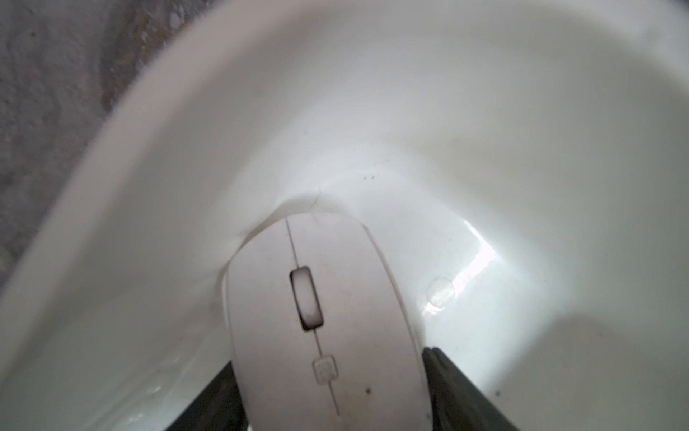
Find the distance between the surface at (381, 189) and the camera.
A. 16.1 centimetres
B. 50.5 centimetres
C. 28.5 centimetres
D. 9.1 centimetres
D. 9.1 centimetres

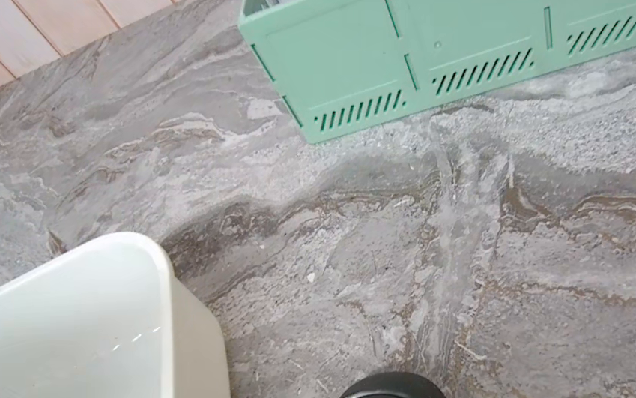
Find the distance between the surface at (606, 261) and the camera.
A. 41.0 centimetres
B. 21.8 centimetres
B. 21.8 centimetres

